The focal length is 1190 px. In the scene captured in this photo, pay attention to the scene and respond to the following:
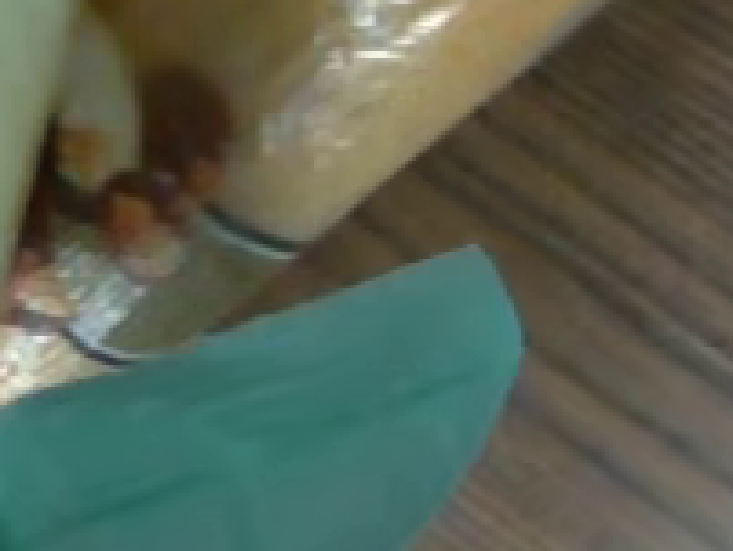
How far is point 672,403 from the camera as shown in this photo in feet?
0.583

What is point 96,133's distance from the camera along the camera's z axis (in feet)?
0.489

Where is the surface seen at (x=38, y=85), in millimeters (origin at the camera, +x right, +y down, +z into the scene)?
(-37, -22, 130)

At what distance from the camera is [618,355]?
0.584 feet

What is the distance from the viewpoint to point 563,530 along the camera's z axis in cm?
18.8

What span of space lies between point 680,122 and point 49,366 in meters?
0.091

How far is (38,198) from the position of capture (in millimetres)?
154

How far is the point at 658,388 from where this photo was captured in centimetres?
17.8

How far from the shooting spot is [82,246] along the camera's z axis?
0.157m

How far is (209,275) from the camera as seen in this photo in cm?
16.0

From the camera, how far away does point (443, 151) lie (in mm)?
175

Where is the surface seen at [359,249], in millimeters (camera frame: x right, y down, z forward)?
(-2, -4, 182)

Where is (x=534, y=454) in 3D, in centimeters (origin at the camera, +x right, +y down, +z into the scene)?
(2.3, 2.6, 18.6)
